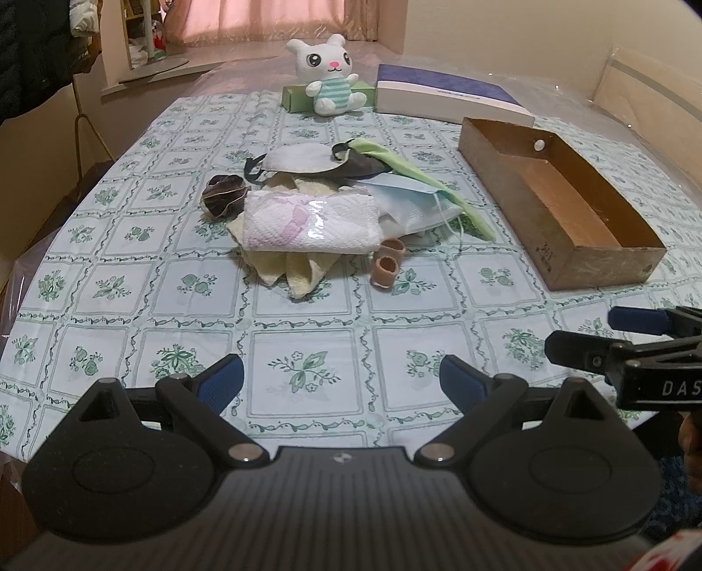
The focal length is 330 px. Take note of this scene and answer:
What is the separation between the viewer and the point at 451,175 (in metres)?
0.457

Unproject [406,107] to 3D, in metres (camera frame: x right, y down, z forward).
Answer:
(0.134, -0.357, 0.611)

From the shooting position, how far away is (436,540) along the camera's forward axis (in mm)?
36

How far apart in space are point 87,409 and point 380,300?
0.251 metres

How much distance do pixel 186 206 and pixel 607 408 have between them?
43.1cm

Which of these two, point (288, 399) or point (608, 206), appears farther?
point (608, 206)

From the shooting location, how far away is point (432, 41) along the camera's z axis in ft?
3.813

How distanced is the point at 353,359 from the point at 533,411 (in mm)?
182

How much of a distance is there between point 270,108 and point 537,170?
0.547m

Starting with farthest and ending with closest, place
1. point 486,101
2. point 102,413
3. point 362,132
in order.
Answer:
point 486,101 > point 362,132 > point 102,413

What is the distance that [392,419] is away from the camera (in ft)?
0.727

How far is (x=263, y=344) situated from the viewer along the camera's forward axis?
25.6 cm

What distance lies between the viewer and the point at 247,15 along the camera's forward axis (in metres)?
1.508

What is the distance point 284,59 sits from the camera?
100.2 cm

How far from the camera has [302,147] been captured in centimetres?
38.0

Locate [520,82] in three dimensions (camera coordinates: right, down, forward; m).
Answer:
(0.796, -0.879, 1.118)

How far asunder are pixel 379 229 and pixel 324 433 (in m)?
0.180

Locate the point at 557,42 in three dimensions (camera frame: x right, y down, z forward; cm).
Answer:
(112.1, -123.1, 108.8)

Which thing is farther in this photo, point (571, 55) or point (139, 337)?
point (571, 55)

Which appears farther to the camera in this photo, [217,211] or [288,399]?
[217,211]

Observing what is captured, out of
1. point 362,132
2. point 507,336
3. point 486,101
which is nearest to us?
point 507,336

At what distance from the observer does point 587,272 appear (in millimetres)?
290

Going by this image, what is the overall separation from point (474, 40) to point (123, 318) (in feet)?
5.466
